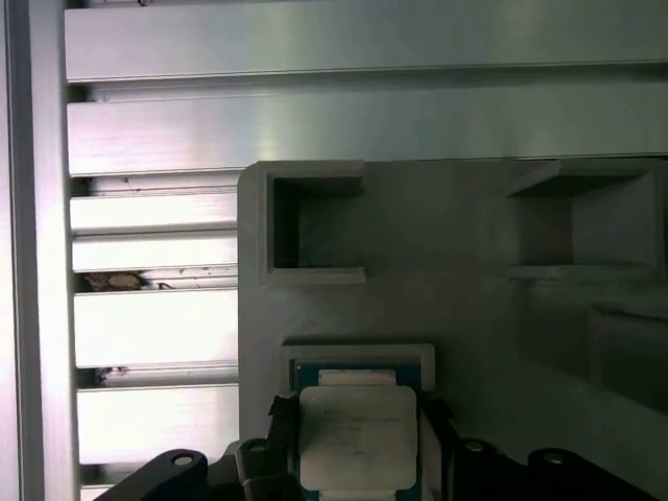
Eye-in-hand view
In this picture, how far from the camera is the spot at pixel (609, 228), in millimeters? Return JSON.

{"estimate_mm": 143}

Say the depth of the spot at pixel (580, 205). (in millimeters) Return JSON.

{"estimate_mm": 158}

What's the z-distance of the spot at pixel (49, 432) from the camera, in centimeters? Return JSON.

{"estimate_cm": 16.9}

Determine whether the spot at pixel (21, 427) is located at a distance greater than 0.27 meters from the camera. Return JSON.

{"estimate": false}

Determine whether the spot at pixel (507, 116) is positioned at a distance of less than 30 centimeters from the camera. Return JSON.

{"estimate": true}

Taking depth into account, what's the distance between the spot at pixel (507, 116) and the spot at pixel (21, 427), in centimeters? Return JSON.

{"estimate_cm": 23.9}

